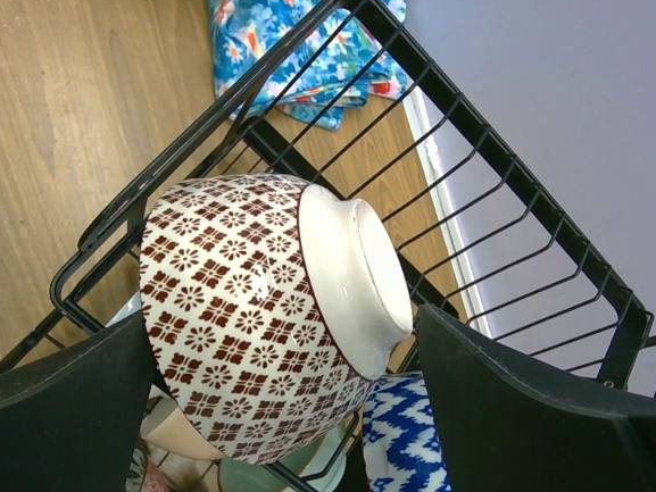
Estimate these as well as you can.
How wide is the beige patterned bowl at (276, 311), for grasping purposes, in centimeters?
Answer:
approximately 8.9 cm
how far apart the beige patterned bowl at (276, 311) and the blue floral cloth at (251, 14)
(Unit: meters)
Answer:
approximately 0.393 m
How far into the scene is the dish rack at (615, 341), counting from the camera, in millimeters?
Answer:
approximately 276 mm
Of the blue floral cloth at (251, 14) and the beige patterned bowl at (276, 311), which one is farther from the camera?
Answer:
the blue floral cloth
